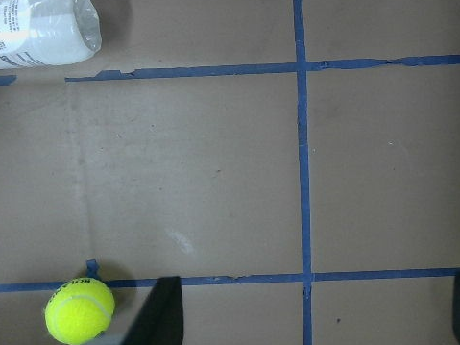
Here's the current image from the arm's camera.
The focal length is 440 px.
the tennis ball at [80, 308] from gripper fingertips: 38.8 centimetres
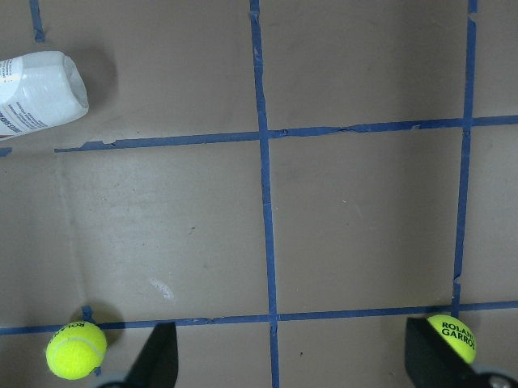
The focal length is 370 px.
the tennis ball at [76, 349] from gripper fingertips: 38.5 centimetres
